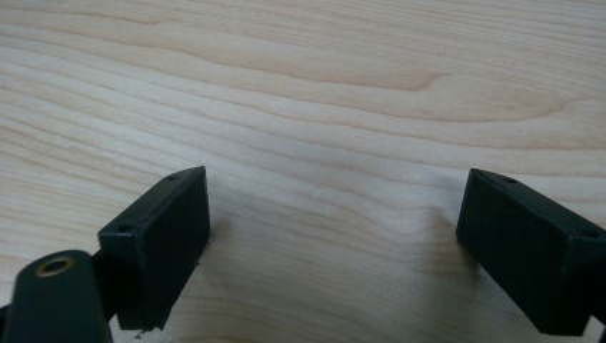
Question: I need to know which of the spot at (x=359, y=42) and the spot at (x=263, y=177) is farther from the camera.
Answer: the spot at (x=359, y=42)

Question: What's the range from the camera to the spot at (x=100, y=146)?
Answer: 11.7 cm

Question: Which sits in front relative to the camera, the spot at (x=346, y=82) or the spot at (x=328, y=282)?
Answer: the spot at (x=328, y=282)

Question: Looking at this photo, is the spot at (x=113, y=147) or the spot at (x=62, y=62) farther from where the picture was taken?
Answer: the spot at (x=62, y=62)

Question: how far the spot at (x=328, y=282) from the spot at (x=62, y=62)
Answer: 14.8 cm

